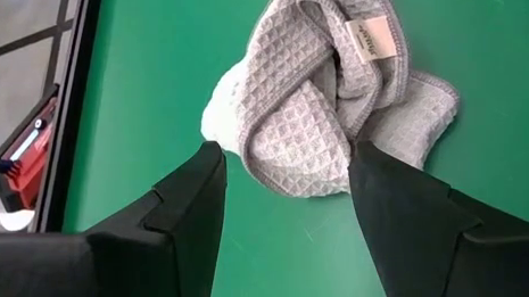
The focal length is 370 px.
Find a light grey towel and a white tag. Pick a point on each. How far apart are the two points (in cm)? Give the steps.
Light grey towel: pixel (321, 91), depth ≈ 21.4 cm
White tag: pixel (369, 31), depth ≈ 21.0 cm
Gap across the image ≈ 4.3 cm
Depth gap = 21.4 − 21.0 = 0.4 cm
Total distance = √(gap across the image² + depth gap²) = √(4.3² + 0.4²) = 4.3 cm
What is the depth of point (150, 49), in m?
0.385
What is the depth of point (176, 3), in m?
0.390
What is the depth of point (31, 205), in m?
1.194
